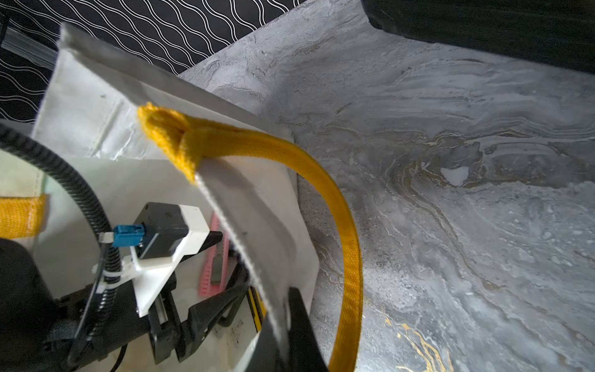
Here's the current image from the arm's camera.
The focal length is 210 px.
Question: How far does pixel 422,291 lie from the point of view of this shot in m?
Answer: 0.206 m.

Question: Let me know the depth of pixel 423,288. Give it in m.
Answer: 0.206 m.

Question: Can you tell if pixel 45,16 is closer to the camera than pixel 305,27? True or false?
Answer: False.

